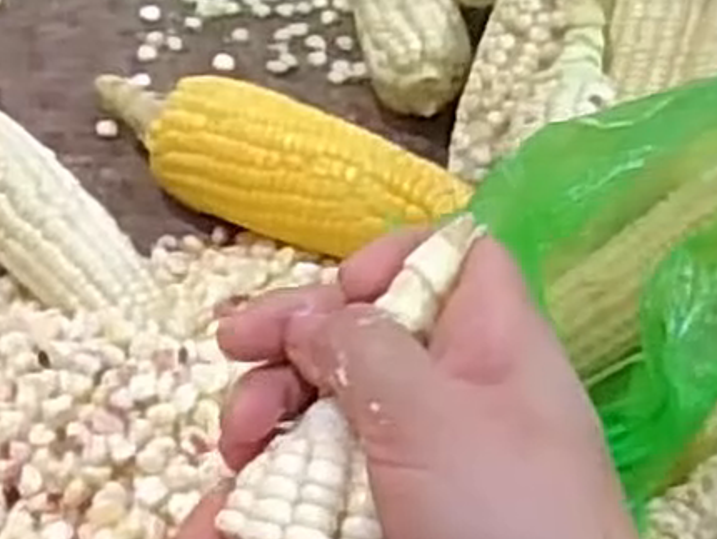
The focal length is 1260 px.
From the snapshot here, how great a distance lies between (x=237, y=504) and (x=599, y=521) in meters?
0.08

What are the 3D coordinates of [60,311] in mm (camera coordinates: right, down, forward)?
(-113, 16, 474)

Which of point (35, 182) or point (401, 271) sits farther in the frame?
point (35, 182)

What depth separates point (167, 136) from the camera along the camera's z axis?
54.1 centimetres

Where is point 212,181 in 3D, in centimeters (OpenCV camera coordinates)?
(-6.1, -3.7, 52.3)

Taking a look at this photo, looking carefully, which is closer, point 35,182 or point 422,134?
point 35,182

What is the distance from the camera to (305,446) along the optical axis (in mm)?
294

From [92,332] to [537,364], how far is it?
206mm

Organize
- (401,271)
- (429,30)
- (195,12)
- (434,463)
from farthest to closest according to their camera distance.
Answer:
1. (195,12)
2. (429,30)
3. (401,271)
4. (434,463)

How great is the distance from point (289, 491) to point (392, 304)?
2.28 inches

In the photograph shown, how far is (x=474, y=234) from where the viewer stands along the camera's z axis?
0.33m

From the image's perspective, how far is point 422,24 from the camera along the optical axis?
590 mm

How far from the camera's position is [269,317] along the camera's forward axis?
318 mm

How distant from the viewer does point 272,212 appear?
20.34 inches

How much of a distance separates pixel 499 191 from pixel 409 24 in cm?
22.0

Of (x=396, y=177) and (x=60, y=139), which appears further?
(x=60, y=139)

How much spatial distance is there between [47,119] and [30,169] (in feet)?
0.36

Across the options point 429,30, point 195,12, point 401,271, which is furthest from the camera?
point 195,12

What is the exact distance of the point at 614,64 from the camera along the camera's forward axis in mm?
561

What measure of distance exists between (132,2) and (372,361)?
17.43 inches

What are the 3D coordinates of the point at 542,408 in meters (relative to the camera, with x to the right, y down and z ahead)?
(0.041, 0.031, 0.281)

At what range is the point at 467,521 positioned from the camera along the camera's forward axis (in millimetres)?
266

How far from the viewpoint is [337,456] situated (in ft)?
0.95
